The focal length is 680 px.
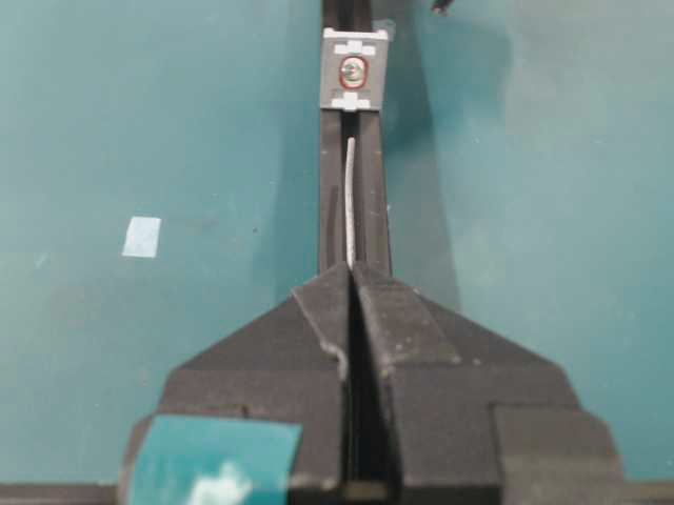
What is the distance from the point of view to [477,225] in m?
0.243

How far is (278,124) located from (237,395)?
0.659 feet

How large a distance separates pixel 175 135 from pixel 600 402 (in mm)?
176

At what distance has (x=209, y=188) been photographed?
245mm

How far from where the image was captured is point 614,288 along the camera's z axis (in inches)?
9.04

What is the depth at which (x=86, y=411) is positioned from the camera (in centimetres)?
19.1

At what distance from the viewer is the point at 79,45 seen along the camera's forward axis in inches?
11.38

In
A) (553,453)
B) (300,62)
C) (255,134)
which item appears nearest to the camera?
(553,453)

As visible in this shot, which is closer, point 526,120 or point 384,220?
point 384,220

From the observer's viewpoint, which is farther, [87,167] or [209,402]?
[87,167]

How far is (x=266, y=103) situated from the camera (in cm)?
27.5

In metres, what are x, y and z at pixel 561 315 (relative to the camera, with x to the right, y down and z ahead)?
(0.074, 0.017, 0.222)

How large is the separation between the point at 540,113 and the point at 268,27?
0.410 feet

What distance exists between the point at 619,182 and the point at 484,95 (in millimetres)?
66

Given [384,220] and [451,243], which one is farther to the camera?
[451,243]

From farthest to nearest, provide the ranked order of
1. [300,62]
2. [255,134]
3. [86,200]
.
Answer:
[300,62] > [255,134] > [86,200]

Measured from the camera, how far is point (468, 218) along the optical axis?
0.802ft

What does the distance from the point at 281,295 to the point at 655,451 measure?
119 mm

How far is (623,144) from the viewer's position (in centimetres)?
27.4

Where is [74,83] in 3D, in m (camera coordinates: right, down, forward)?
(-0.104, -0.072, 0.274)

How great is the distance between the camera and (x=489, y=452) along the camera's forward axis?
73 mm

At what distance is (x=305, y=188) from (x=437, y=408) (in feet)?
0.577

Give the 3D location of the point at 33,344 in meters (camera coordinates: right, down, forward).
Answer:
(-0.089, 0.025, 0.203)
